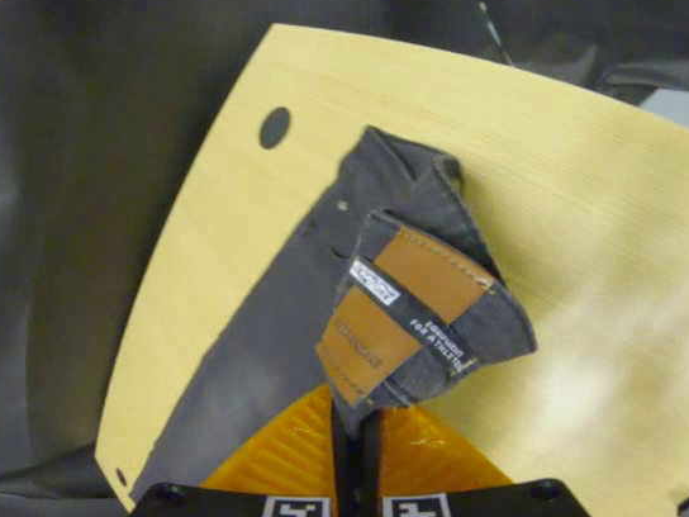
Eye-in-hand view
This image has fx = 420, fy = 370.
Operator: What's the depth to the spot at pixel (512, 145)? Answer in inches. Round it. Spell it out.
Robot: eleven inches
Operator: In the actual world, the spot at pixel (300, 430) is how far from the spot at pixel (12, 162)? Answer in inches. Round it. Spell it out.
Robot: nineteen inches
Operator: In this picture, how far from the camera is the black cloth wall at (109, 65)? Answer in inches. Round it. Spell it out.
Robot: fifteen inches
